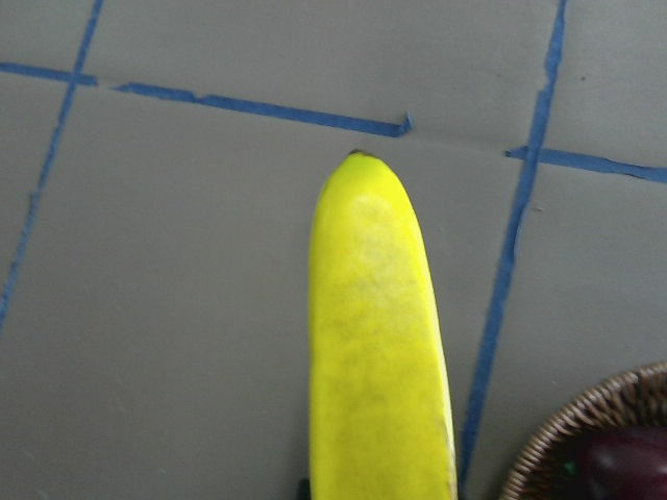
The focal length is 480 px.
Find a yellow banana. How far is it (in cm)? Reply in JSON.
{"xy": [380, 411], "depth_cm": 12.4}
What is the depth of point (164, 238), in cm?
39.3
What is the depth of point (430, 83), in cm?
35.5
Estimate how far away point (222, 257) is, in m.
0.378
